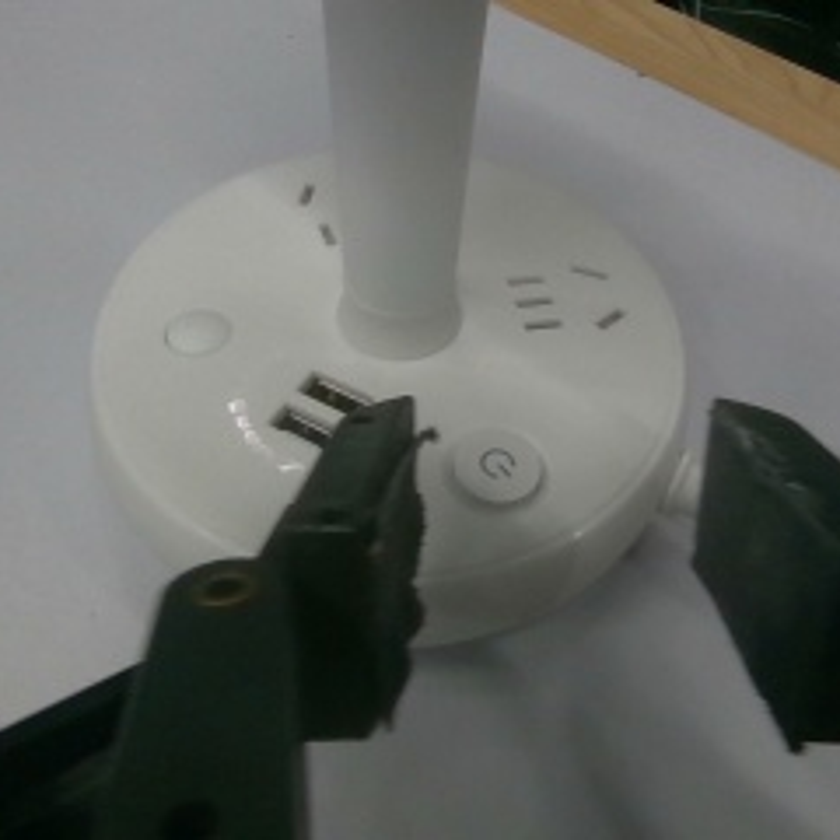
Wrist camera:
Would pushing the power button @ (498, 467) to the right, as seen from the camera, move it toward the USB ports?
No.

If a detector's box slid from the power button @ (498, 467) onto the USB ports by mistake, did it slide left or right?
Left.

